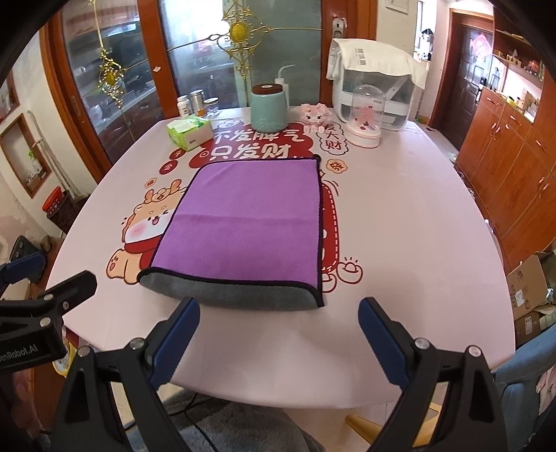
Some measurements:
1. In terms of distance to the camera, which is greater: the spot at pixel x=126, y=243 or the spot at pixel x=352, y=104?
The spot at pixel x=352, y=104.
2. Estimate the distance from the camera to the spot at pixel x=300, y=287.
Around 27.8 cm.
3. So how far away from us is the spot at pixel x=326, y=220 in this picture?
Around 37.3 cm.
